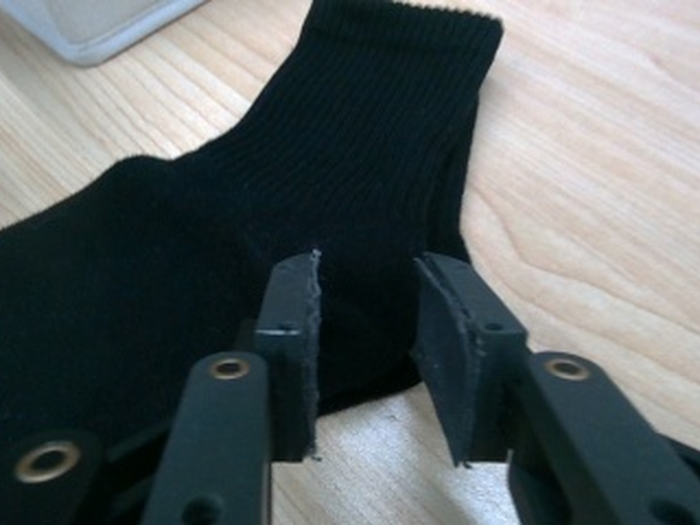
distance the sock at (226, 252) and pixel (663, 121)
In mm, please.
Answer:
~154 mm
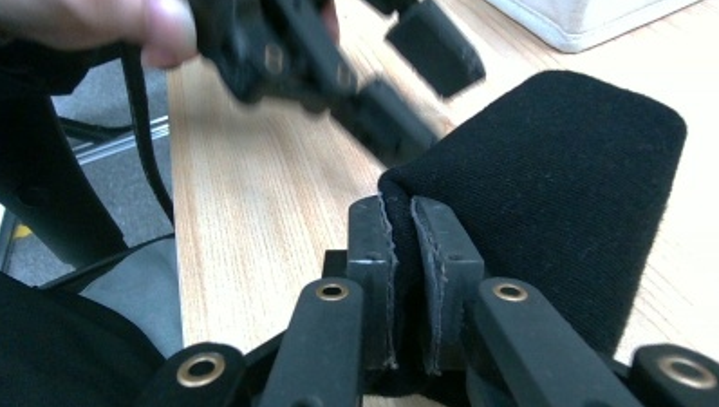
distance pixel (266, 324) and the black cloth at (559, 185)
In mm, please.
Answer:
~103 mm
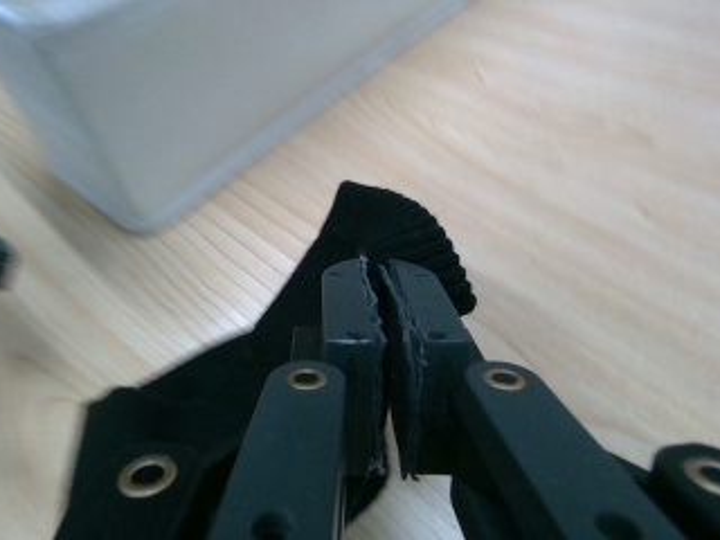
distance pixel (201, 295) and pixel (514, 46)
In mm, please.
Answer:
~259 mm
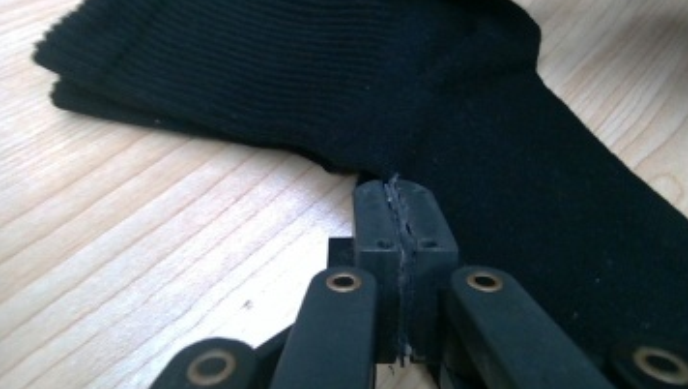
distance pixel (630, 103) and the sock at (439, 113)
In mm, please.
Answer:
~81 mm
